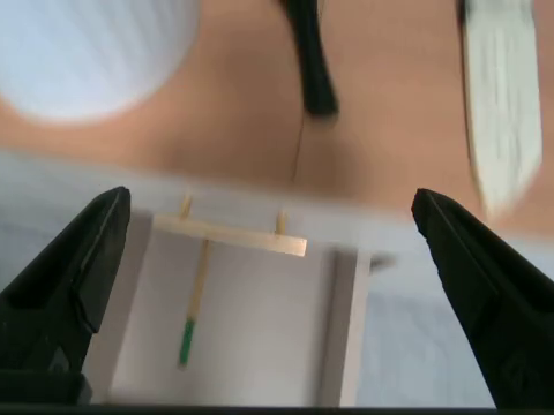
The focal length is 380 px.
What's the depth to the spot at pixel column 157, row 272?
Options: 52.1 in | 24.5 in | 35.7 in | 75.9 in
24.5 in
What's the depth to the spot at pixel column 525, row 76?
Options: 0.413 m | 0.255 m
0.255 m
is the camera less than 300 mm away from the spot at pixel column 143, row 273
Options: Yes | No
No
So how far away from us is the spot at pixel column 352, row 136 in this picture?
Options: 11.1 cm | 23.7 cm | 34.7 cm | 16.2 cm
23.7 cm
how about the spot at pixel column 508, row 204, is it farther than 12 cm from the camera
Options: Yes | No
Yes
